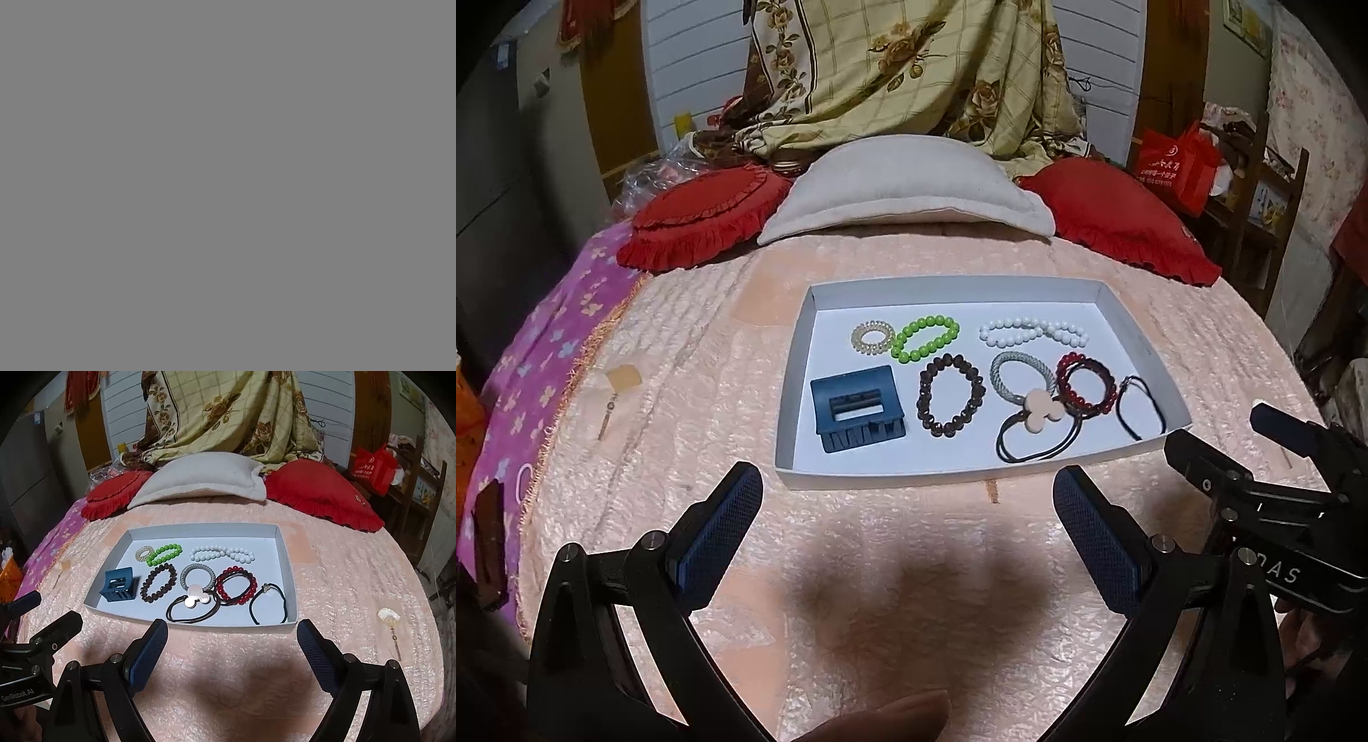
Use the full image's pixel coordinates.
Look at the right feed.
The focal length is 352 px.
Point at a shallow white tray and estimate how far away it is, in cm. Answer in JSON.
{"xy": [1078, 286], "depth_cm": 36.3}
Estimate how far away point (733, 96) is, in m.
0.77
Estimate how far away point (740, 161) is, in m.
0.70
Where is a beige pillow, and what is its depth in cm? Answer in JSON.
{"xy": [907, 189], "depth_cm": 43.5}
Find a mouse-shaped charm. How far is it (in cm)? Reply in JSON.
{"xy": [1040, 407], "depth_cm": 26.5}
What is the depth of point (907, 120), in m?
0.70
